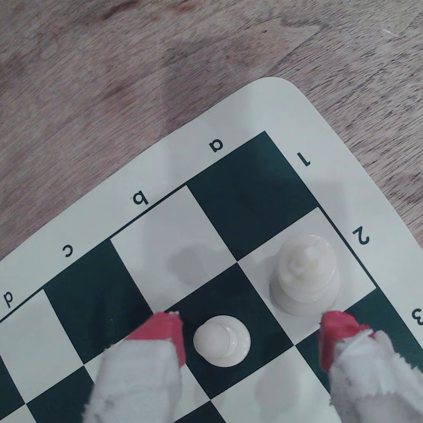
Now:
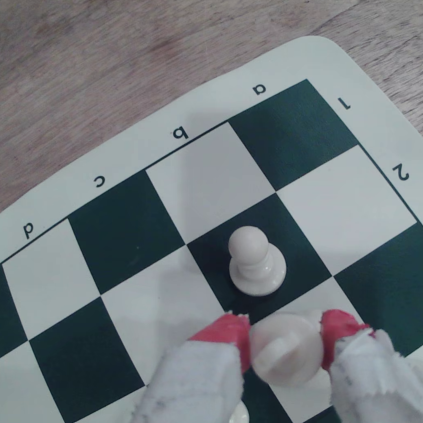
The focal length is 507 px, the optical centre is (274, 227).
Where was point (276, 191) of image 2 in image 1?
[237, 261]
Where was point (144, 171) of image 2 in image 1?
[109, 240]
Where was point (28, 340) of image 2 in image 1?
[26, 404]
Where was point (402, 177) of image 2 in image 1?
[362, 241]
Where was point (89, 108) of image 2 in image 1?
[49, 168]
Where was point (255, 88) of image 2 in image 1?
[212, 143]
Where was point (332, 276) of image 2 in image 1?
[294, 345]
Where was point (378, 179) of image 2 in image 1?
[337, 244]
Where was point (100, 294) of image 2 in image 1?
[83, 363]
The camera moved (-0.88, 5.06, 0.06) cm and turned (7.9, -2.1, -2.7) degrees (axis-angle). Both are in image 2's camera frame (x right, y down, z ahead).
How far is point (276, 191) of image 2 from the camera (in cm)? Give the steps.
Match in image 1: (237, 261)
Lens distortion: small
Without the rotation = (237, 261) rotated by (-7.9, 2.1, 2.7) degrees = (252, 331)
Parallax in y = 331 − 191 = 140 px
Pixels from centre = 331 − 227 = 104 px
Depth = (focal length × move down − pixels from centre × move ahead) / parallax = (507 × 5.06 − 104 × 0.06) / 140 = (2565.42 − 6.24) / 140 = 2559.18 / 140 = 18.3 cm
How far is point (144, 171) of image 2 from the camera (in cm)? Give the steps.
Match in image 1: (109, 240)
Lens distortion: too large to triangulate
Depth ≈ 19.1 cm
